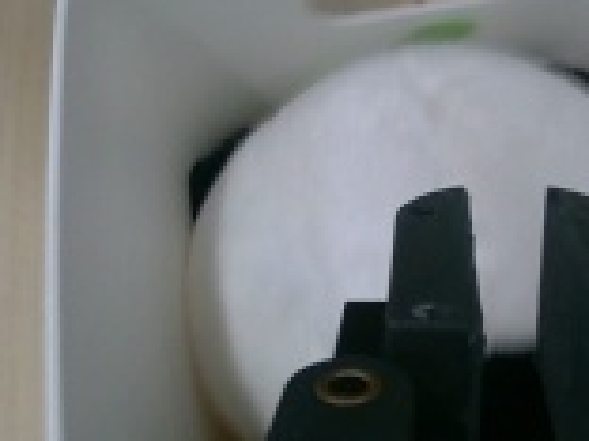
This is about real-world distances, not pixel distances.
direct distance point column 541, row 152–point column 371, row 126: 41 mm
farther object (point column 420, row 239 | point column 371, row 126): point column 371, row 126
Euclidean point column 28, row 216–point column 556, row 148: 211 mm
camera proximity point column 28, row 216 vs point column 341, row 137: point column 341, row 137
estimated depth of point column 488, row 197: 185 mm
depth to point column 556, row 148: 189 mm
